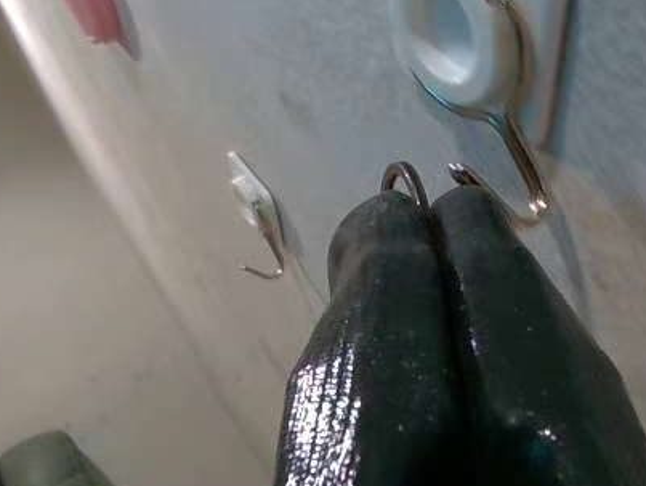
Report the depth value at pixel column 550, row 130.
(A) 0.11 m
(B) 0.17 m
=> (A)
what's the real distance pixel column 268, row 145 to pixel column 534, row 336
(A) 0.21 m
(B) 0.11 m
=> (A)
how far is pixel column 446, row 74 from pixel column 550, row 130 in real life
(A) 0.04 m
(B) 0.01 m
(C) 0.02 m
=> (C)
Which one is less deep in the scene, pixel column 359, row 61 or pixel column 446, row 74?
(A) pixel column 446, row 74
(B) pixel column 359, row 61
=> (A)
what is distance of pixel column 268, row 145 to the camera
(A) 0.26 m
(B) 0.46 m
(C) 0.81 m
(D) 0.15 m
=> (A)
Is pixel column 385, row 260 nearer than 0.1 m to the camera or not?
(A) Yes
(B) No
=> (A)
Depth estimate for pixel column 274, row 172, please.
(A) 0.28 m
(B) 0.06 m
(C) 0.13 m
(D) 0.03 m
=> (A)
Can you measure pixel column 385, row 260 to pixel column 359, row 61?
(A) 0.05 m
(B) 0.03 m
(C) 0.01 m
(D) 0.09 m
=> (D)
